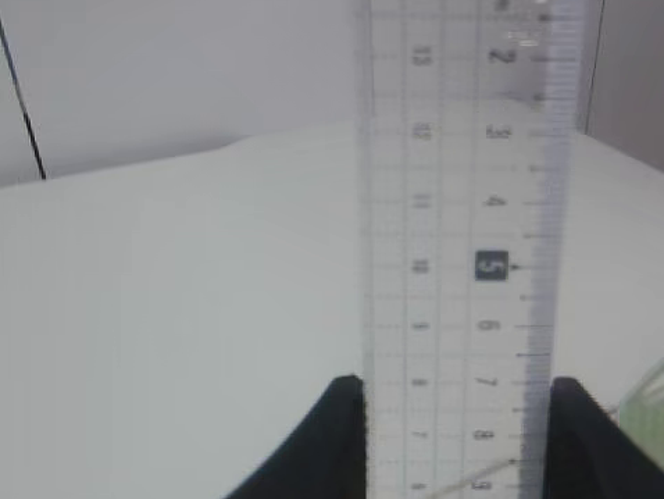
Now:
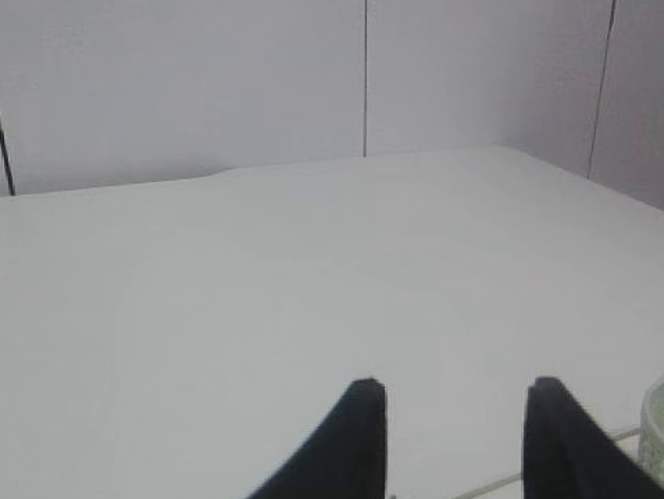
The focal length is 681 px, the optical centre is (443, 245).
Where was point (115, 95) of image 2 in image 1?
[130, 74]
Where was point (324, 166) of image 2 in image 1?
[332, 130]
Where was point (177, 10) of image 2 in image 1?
out of view
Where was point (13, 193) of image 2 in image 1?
[42, 175]
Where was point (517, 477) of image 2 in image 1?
[515, 453]
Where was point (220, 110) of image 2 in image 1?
[229, 82]
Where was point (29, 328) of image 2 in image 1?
[83, 321]
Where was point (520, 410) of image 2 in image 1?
[518, 389]
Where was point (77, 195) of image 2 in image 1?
[102, 174]
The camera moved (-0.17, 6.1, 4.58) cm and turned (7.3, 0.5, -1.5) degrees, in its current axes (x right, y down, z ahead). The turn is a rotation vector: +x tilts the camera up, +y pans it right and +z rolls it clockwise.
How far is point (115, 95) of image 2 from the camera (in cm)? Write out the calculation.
Same point in image 1: (130, 74)
Lens distortion: small
With the camera's turn undone = (130, 74) rotated by (-7.3, -0.5, 1.5) degrees = (134, 155)
Parallax in y = 155 − 95 = 60 px
Pixels from centre = 155 − 245 = -90 px
Depth = (focal length × move down − pixels from centre × move ahead) ÷ parallax = (681 × 6.1 − (-90) × 4.58) ÷ 60 = (4154.1 − (-412.2)) ÷ 60 = 4566.3 ÷ 60 = 76.1 cm
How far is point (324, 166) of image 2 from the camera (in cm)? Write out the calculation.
Same point in image 1: (332, 130)
Lens distortion: small
With the camera's turn undone = (332, 130) rotated by (-7.3, -0.5, 1.5) degrees = (329, 215)
Parallax in y = 215 − 166 = 49 px
Pixels from centre = 215 − 245 = -30 px
Depth = (focal length × move down − pixels from centre × move ahead) ÷ parallax = (681 × 6.1 − (-30) × 4.58) ÷ 49 = (4154.1 − (-137.4)) ÷ 49 = 4291.5 ÷ 49 = 87.6 cm
